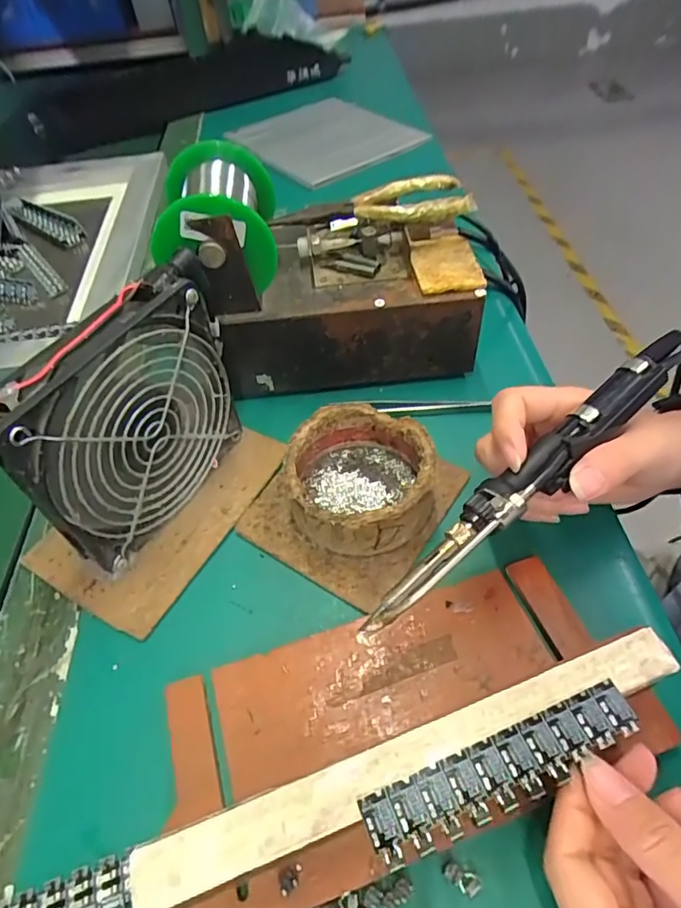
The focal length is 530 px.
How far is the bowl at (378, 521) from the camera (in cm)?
30.6
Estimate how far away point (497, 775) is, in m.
0.20
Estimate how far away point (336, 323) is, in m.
0.32
